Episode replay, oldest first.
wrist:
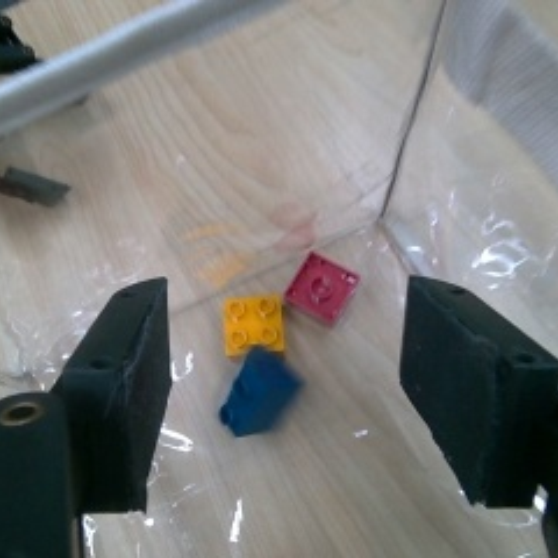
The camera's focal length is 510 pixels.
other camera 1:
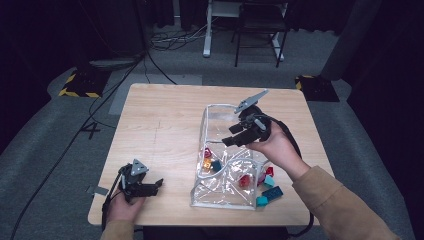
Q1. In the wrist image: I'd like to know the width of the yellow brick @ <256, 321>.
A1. Approx. 3.2 cm

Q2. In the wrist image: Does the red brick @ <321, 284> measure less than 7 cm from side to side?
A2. Yep

